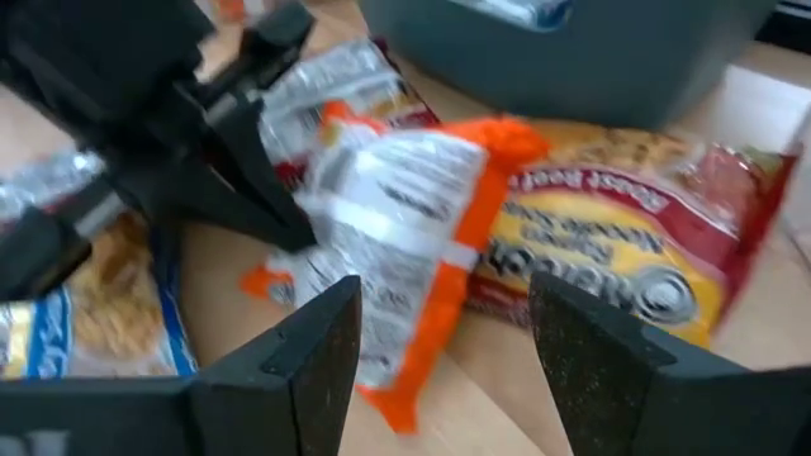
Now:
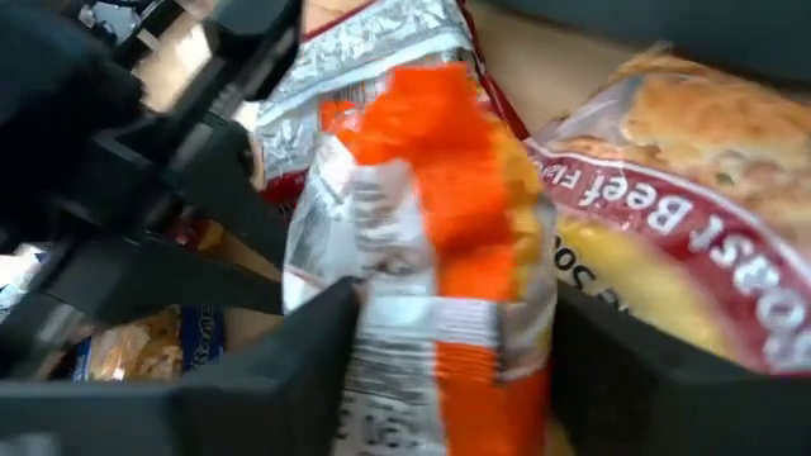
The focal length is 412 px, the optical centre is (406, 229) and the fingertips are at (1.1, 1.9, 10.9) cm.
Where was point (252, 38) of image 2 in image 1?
[277, 47]
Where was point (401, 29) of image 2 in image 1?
[350, 70]
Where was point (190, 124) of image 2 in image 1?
[223, 92]
